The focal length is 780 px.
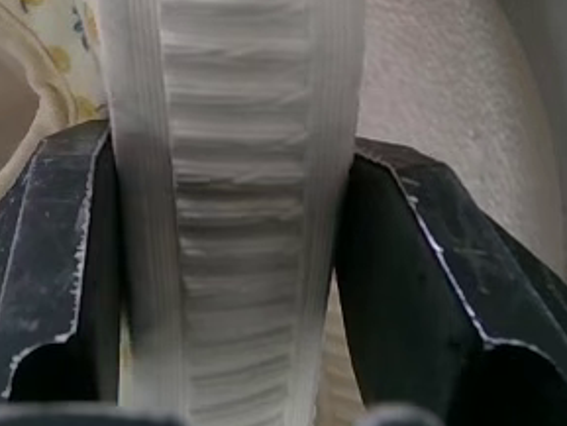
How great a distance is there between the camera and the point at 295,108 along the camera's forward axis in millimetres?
79

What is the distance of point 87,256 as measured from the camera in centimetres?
6.6

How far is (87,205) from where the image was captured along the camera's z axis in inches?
2.85

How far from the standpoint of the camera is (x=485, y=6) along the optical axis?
0.580ft

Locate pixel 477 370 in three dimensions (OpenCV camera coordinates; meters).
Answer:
(0.015, 0.012, 0.066)

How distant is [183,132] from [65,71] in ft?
0.192

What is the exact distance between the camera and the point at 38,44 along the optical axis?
124 mm

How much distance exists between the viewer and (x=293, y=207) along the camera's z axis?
8.5cm

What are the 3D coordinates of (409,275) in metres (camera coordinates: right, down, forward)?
(0.011, 0.006, 0.075)

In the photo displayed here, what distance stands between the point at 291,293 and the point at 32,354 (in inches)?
1.53

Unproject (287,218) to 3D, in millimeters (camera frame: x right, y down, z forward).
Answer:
(0, 0, 85)

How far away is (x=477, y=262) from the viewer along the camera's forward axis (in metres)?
0.071

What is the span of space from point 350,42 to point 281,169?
15 millimetres

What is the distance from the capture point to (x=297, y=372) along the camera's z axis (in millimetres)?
99

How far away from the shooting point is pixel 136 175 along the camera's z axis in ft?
0.265
